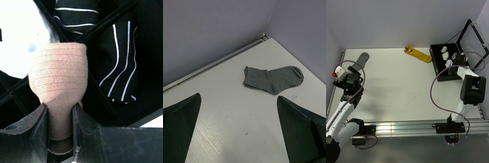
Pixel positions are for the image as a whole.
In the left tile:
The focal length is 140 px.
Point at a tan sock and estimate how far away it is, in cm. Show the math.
Position in the image: (58, 78)
Edges: (58, 43), (58, 154)
Apparent size = 154 − 43 = 111 px
Physical size ≈ 9.5 cm
Distance = focal length × physical size ÷ apparent size = 140 × 9.5 ÷ 111 = 12.0 cm
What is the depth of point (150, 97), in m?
0.128
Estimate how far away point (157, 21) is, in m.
0.115
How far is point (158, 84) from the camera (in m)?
0.136
